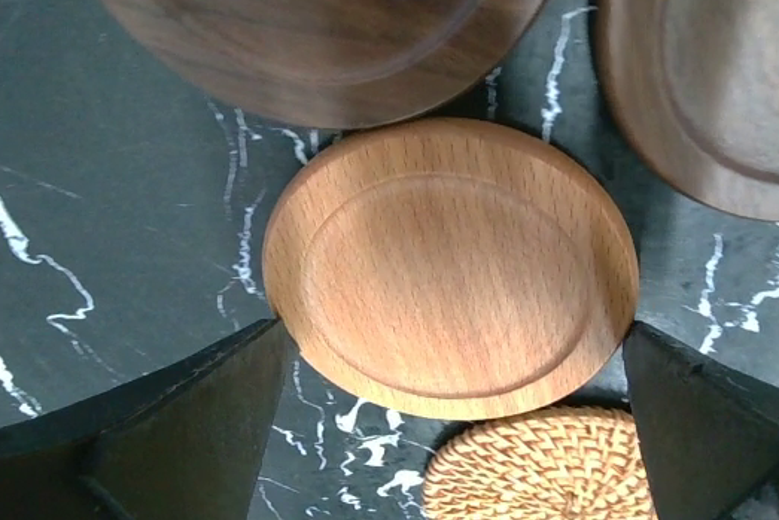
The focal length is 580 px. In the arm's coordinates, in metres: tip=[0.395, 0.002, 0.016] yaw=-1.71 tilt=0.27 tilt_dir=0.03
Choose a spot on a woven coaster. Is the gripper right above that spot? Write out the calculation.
Woven coaster: pixel (539, 493)
Spot straight below the gripper: (450, 332)
Offset right in the image ≈ 0.030 m
Offset up in the image ≈ -0.071 m
Image right, in the arm's axes = (cos(yaw), sin(yaw)) = (cos(-1.71), sin(-1.71)) = (-0.139, -0.990)
Image up, in the arm's axes = (-sin(yaw), cos(yaw)) = (0.990, -0.139)
Move = offset right × image right + offset up × image up = 0.030 × (-0.139, -0.990) + (-0.071) × (0.990, -0.139) = (-0.074, -0.020) m
New position = tip + move = (0.395, 0.002) + (-0.074, -0.020) = (0.321, -0.018) m
Distance to move = √((-0.074)² + (-0.020)²) = 0.077 m
Lined up (within 0.02 m)? 0.077 ≥ 0.02, so no
